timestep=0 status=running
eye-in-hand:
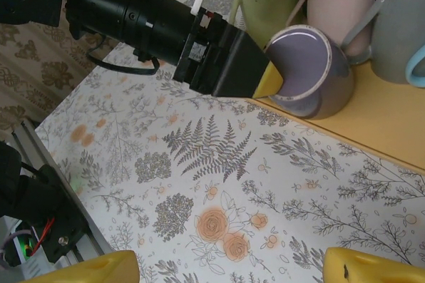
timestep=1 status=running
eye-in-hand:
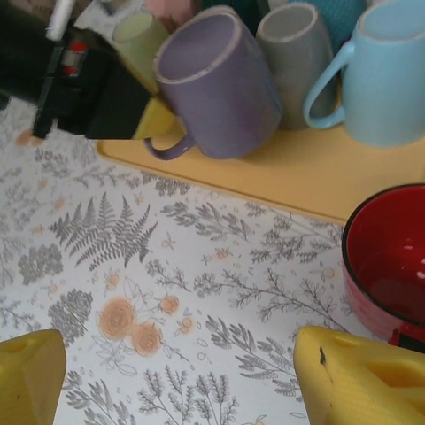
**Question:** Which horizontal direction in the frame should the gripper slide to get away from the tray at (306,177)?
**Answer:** left

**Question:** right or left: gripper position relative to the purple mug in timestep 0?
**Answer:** left

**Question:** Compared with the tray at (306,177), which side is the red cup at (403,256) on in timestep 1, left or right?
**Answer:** right

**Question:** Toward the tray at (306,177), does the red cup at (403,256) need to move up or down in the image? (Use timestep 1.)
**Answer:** up

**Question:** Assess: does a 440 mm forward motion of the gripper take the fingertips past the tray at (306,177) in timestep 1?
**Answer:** yes

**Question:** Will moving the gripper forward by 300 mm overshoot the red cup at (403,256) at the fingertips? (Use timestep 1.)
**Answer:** yes

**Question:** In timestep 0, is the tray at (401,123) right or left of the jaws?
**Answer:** right

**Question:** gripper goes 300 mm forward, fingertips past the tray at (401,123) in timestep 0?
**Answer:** yes

